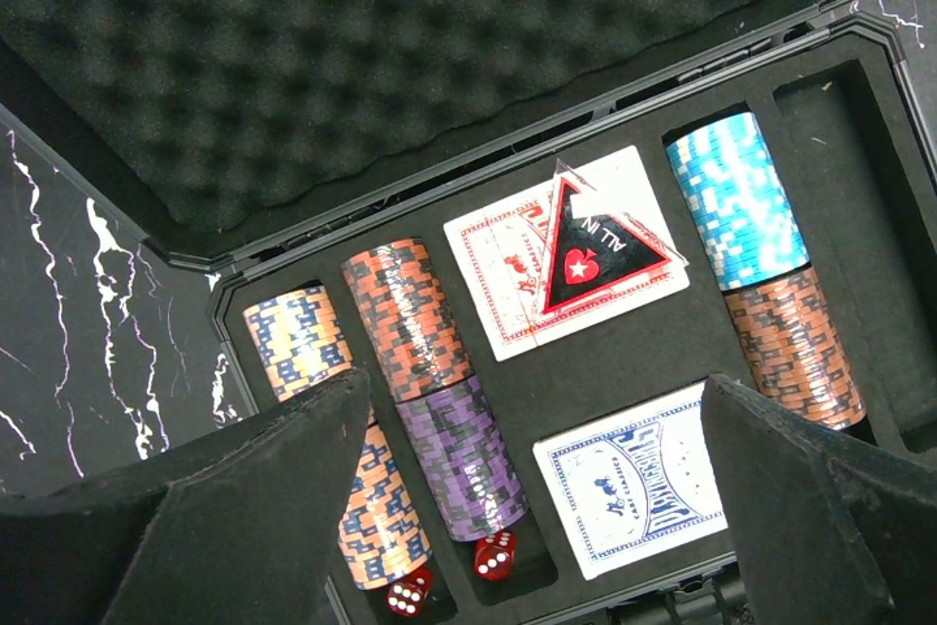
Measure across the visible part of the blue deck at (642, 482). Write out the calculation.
Physical size ~ 6.5 cm
Edges: (617, 414), (667, 549)
Size in the image = sqrt((667 - 617)**2 + (549 - 414)**2) = 144 px
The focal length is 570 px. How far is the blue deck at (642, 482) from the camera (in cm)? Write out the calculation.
Distance from the camera = focal length * physical size / size in the image = 570 * 6.5 / 144 = 25.7 cm
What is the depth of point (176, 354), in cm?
31.8
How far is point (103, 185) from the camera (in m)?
0.221
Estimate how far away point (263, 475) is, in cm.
9.4
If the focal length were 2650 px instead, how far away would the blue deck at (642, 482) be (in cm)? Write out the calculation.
Distance from the camera = focal length * physical size / size in the image = 2650 * 6.5 / 144 = 119.6 cm
